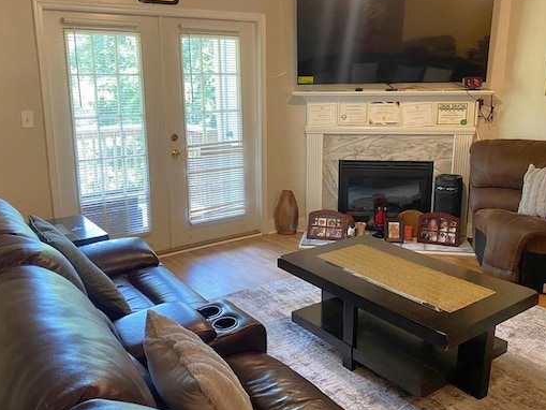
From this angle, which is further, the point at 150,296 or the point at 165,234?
the point at 165,234

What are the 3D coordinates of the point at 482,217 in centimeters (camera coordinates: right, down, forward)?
(169, 10, 400)

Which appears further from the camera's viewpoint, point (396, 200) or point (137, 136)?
point (396, 200)

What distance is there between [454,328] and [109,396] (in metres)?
1.56

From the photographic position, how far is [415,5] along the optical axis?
4.41 meters

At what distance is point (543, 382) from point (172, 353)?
2115mm

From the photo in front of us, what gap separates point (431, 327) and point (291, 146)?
3.14 metres

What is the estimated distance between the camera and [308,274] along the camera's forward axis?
108 inches

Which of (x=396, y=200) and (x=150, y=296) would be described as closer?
(x=150, y=296)

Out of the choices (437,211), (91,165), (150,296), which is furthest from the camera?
(437,211)

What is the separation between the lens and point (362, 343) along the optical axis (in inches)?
103

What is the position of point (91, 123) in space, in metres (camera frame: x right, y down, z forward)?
(-1.38, -0.62, 3.85)

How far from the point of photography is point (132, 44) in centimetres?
392

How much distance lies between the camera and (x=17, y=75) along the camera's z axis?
11.4 feet

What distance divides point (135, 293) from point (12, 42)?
6.71ft

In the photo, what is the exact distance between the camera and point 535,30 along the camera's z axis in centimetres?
430

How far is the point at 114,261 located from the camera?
9.44 ft

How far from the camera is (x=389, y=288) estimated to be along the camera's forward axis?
2.49 meters

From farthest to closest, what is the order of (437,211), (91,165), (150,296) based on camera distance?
(437,211)
(91,165)
(150,296)

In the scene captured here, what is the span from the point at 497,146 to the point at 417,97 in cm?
84

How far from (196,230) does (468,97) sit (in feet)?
9.13

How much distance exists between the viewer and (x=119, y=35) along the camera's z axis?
3839 millimetres

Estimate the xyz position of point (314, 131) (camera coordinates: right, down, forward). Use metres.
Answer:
(0.41, -0.72, 4.87)
